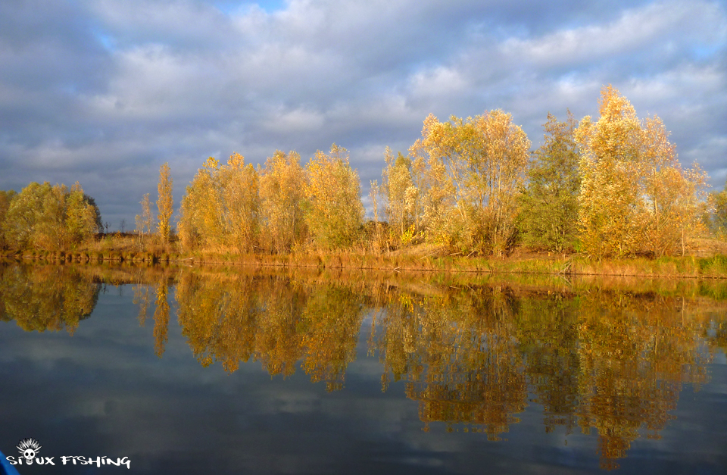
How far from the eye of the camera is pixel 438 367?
23.2 ft

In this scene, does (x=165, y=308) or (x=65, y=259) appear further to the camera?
(x=65, y=259)

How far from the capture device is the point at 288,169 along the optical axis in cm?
4522

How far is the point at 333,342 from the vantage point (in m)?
9.01

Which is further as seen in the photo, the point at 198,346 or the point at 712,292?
the point at 712,292

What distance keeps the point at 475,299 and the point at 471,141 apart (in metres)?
20.0

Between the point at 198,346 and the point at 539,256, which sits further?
the point at 539,256

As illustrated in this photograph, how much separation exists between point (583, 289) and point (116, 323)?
19150 mm

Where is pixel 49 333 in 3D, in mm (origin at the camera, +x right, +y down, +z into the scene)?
(-6756, 2070, 9492)

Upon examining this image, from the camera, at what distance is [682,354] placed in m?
8.18

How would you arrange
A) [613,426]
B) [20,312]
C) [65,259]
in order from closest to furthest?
[613,426], [20,312], [65,259]

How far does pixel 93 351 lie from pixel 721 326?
1435 cm

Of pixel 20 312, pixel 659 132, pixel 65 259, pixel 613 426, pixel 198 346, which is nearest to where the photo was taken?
pixel 613 426

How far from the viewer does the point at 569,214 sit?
3275cm

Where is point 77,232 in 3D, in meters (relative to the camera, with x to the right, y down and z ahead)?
(-34.51, -0.55, 53.25)

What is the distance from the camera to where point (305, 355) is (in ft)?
25.7

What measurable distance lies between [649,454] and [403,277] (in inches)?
970

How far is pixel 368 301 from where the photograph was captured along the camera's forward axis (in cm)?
1582

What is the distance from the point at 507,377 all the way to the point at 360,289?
14.0m

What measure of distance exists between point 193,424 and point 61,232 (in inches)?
2273

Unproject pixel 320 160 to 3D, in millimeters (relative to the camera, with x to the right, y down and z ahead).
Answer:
(-3911, -6991, 40312)

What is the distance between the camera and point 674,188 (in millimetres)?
28625

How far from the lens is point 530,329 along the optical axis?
10.4 meters
